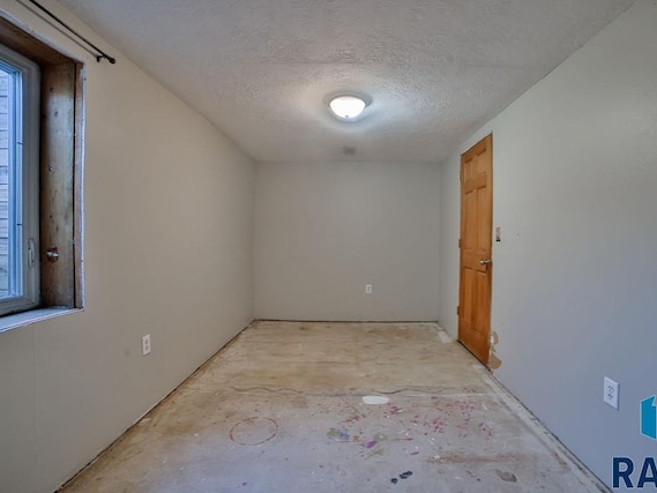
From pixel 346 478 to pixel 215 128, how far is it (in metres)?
2.84

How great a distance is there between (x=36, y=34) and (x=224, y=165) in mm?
1907

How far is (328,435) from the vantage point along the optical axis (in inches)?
72.7

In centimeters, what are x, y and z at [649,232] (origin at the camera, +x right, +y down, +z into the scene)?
(126, -5, 123)

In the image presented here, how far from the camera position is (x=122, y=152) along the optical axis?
6.14 ft

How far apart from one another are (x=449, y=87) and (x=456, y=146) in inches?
57.8

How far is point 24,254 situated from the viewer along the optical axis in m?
1.54

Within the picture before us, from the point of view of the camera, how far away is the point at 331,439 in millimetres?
1813

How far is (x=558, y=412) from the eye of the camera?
1.75 metres

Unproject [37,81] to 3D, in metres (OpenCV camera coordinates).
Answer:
(-1.32, -0.75, 1.57)

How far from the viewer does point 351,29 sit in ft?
5.08

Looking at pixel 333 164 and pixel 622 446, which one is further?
pixel 333 164

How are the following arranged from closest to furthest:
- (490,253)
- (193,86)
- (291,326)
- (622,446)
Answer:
(622,446) < (193,86) < (490,253) < (291,326)

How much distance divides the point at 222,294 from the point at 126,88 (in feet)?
6.46

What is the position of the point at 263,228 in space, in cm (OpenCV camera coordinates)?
(-83, -24, 434)

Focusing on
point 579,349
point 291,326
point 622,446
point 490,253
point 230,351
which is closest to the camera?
point 622,446

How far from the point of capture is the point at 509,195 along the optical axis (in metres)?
2.34

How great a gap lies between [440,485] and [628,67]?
6.53 ft

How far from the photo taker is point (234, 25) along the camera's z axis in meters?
1.56

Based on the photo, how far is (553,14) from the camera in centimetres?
137

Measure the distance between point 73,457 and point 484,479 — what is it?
189 centimetres

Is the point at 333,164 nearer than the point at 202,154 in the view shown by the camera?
No

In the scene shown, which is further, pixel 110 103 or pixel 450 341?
pixel 450 341
